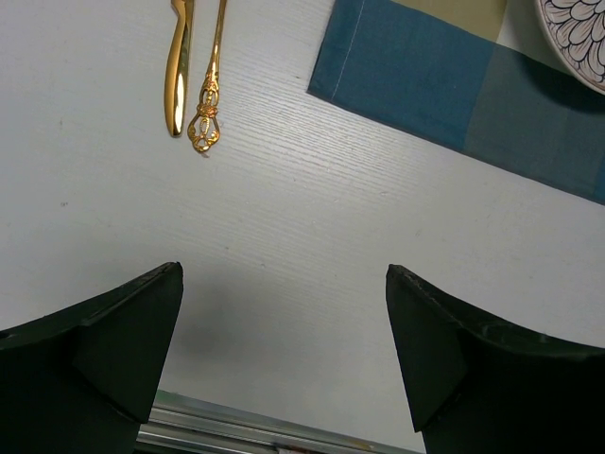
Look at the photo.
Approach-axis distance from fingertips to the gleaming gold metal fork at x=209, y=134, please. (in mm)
Roughly 173 mm.
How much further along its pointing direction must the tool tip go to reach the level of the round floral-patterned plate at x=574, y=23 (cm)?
Something like 26.7 cm.
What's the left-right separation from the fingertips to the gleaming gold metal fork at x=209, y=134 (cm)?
6.7 cm to the left to line up with the gleaming gold metal fork at x=209, y=134.
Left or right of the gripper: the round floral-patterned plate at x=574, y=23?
From what I can see, right.
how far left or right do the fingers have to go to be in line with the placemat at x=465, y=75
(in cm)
Looks like 15.3 cm to the right.
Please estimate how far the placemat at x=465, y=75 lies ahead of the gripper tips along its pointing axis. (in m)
The placemat at x=465, y=75 is 0.230 m ahead.
